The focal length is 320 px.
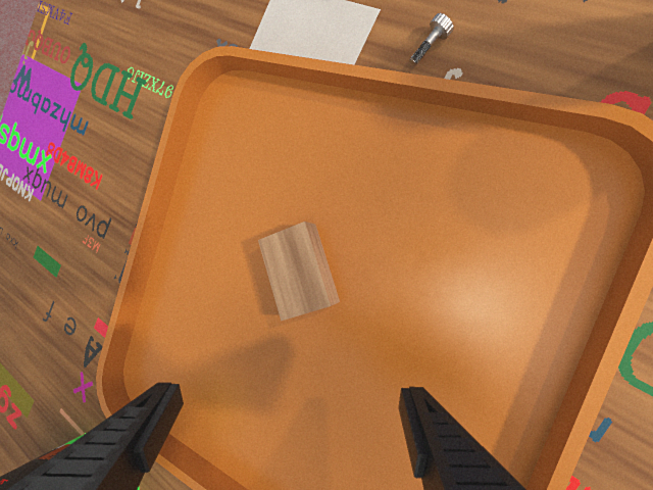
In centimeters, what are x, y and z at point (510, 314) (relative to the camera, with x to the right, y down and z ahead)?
(7.0, 2.7, 12.1)

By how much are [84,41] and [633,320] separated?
323mm

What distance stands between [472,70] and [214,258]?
0.148 metres

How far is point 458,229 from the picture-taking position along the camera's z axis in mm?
128

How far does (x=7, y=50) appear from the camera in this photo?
1264 mm

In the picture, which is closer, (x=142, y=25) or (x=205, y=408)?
(x=205, y=408)

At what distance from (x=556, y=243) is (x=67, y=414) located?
0.953ft

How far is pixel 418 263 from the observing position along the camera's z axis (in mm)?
133

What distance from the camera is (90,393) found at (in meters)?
0.200

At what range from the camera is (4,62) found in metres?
1.268

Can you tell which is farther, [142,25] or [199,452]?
[142,25]

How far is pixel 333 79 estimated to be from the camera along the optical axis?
0.141 metres

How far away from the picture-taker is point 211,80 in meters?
0.171

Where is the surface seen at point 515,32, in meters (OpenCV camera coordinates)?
(0.075, -0.085, 0.126)

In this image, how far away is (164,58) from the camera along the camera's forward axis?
18.8cm

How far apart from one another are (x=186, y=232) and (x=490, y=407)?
0.542 feet

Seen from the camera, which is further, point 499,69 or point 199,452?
point 199,452
